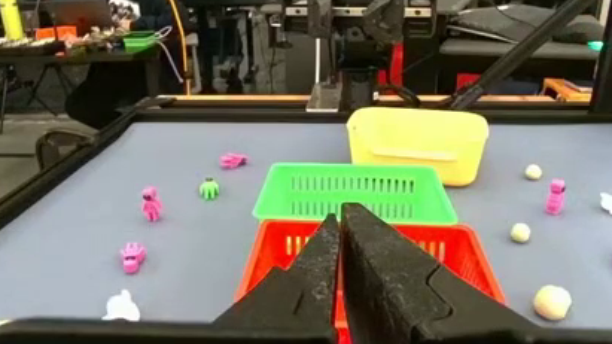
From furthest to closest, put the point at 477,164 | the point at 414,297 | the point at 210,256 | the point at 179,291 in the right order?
the point at 477,164
the point at 210,256
the point at 179,291
the point at 414,297

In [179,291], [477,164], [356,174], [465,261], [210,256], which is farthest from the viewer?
[477,164]

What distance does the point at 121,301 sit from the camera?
353mm

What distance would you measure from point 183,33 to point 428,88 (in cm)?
170.7

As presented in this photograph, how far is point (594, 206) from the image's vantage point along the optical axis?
0.503 meters

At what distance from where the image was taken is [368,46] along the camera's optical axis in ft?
2.274

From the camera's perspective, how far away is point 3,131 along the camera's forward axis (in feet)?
11.112

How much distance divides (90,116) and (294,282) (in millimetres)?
2706

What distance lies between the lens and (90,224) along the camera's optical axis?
18.82 inches

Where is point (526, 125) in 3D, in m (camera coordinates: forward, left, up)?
(0.728, -0.327, 0.069)

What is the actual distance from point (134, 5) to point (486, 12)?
5.863 feet

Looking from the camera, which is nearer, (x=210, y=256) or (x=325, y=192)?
(x=210, y=256)

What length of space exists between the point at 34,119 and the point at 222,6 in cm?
169.4

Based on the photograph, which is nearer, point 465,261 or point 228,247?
point 465,261

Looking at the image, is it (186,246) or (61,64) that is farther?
(61,64)

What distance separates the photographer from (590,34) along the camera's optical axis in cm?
99.7

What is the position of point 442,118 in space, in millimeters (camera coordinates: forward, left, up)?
(596, -167, 66)

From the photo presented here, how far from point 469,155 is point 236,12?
305.3cm

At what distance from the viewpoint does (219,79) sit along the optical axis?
3365 mm

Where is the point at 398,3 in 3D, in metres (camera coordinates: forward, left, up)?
(0.532, -0.102, 0.187)

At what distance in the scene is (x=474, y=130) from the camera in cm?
57.7

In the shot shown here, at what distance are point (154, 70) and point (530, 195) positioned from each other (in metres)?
2.057

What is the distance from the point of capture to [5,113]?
3493mm
